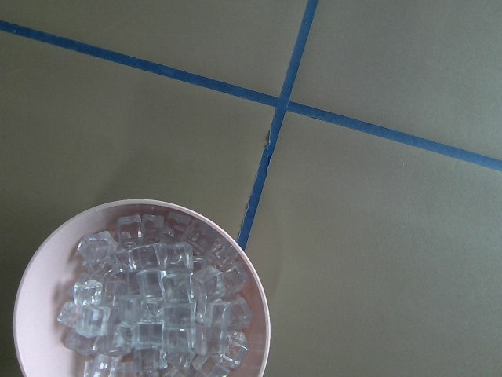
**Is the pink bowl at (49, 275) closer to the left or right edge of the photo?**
left

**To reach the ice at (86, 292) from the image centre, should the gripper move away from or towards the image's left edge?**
towards

